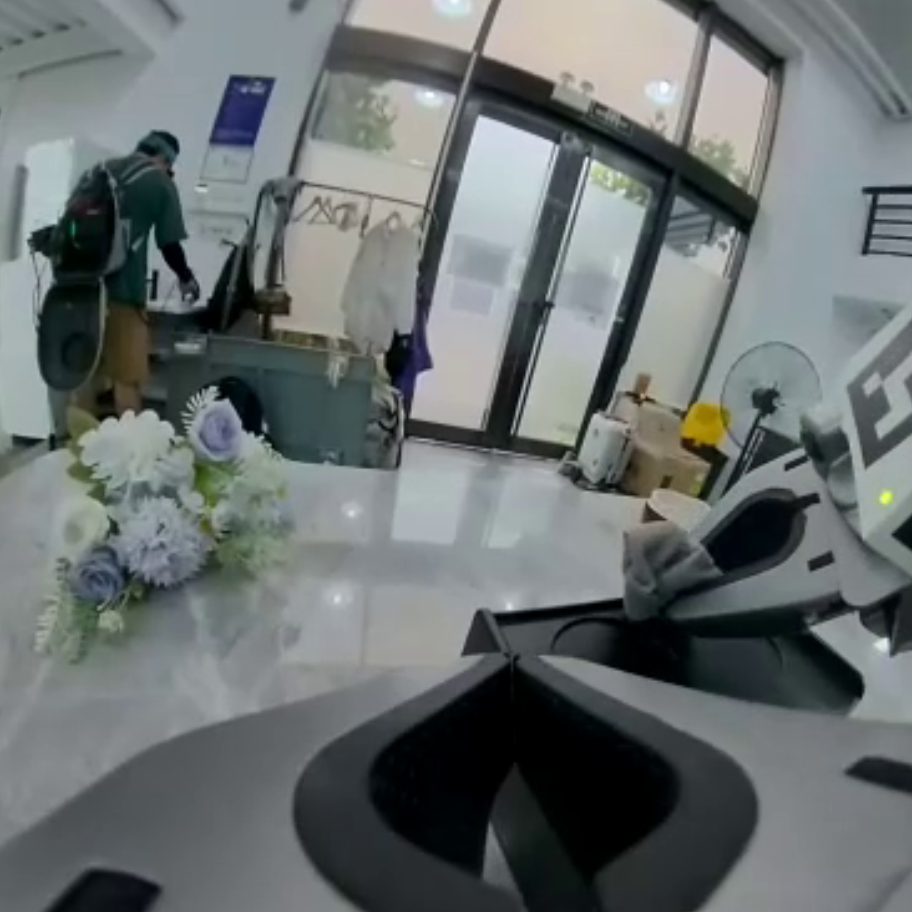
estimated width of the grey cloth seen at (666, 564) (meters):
0.04
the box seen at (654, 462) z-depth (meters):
2.49
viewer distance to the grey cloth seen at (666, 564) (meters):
0.19
